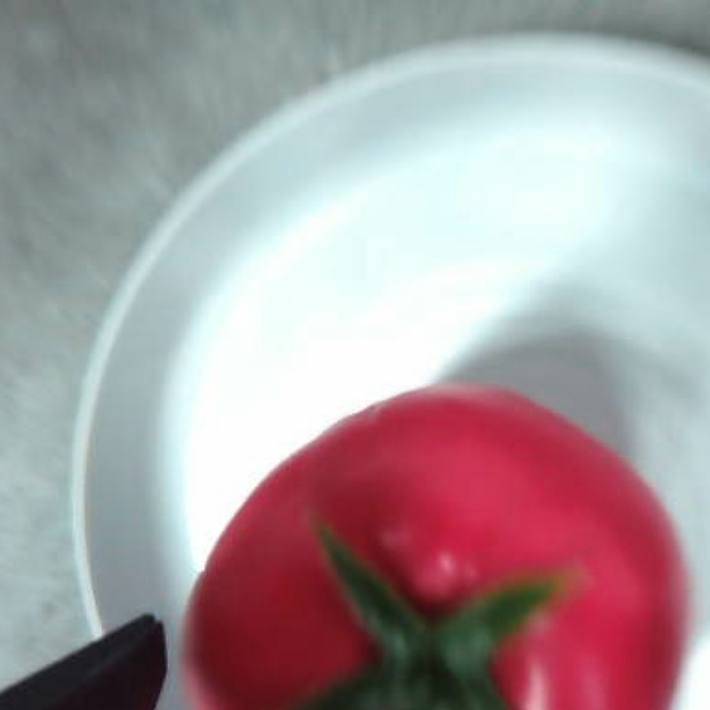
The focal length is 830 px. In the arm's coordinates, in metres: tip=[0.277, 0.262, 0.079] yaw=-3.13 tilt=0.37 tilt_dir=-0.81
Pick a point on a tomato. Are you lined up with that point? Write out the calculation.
Tomato: pixel (441, 629)
Spot straight below the gripper: (476, 640)
Offset right in the image ≈ -0.002 m
Offset up in the image ≈ 0.005 m
Image right, in the arm's axes = (cos(yaw), sin(yaw)) = (cos(-3.13), sin(-3.13)) = (-1.000, -0.012)
Image up, in the arm's axes = (-sin(yaw), cos(yaw)) = (0.012, -1.000)
Move = offset right × image right + offset up × image up = -0.002 × (-1.000, -0.012) + 0.005 × (0.012, -1.000) = (0.002, -0.005) m
Target = tip + move = (0.277, 0.262) + (0.002, -0.005) = (0.279, 0.257) m
Length of the move = √(0.002² + (-0.005)²) = 0.005 m
Lined up (within 0.02 m)? 0.005 < 0.02, so yes
